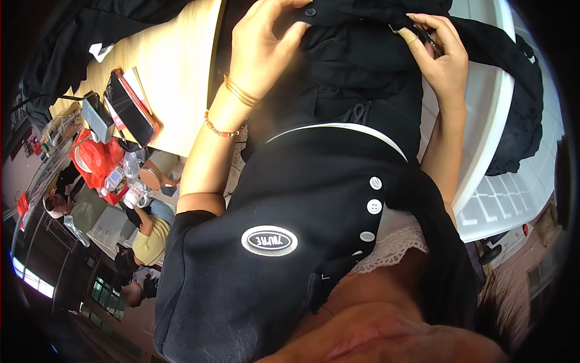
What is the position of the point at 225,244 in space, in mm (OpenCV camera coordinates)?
(-46, 46, 131)

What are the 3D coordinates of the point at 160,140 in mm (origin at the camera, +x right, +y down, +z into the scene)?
(-243, -83, 293)

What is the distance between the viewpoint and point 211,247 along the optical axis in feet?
0.420

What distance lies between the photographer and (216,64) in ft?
0.700

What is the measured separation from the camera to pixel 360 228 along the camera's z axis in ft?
0.463

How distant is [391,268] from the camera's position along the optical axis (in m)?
0.139

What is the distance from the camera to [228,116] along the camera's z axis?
0.666ft

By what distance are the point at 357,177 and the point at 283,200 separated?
70 mm

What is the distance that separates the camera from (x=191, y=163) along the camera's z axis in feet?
0.811

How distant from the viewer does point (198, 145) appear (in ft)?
0.783

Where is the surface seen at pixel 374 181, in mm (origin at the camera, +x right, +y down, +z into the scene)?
(82, -2, 158)

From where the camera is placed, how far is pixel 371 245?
0.130 m

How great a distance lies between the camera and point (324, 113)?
0.254 meters
